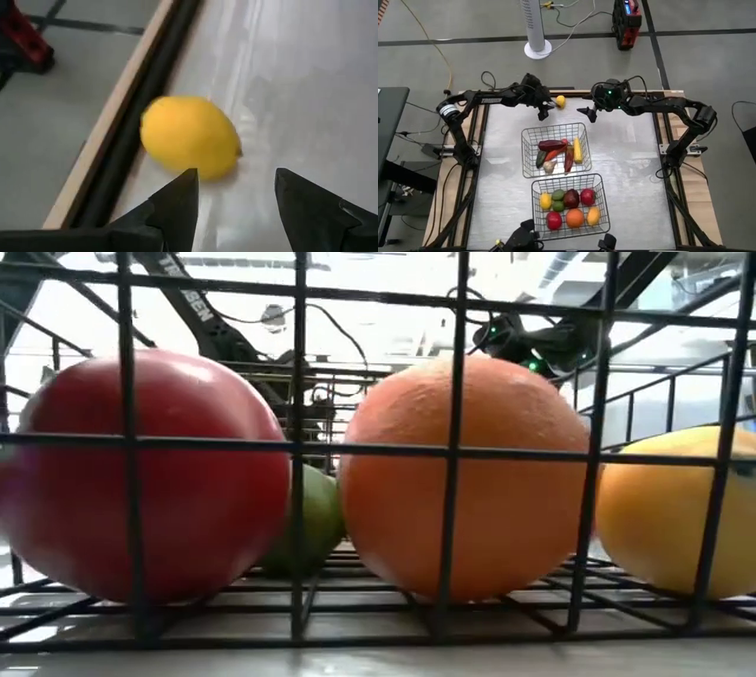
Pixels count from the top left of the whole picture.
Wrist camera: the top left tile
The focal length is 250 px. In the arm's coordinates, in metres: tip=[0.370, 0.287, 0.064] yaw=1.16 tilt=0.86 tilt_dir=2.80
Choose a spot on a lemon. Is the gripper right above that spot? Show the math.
Lemon: pixel (190, 137)
Going straight down, the gripper lands at: (237, 210)
Gap right in the image: about -0.026 m
Gap up in the image: about 0.031 m
Image right, in the arm's axes = (cos(yaw), sin(yaw)) = (cos(1.16), sin(1.16)) = (0.399, 0.917)
Image up, in the arm's axes = (-sin(yaw), cos(yaw)) = (-0.917, 0.399)
Move = gap right * image right + gap up * image up = -0.026 * (0.399, 0.917) + 0.031 * (-0.917, 0.399) = (-0.039, -0.011) m
New position = tip + move = (0.370, 0.287) + (-0.039, -0.011) = (0.331, 0.276) m
Distance to move = sqrt((-0.039)^2 + (-0.011)^2) = 0.041 m
Lined up (within 0.02 m)? 0.041 >= 0.02, so no
